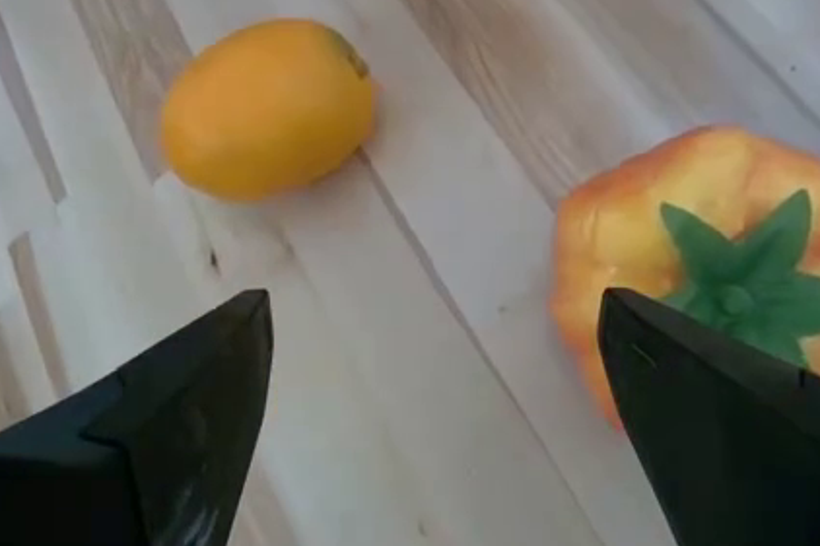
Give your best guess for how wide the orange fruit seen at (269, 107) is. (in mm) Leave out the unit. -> 76
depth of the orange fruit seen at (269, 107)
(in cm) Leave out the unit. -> 20.2
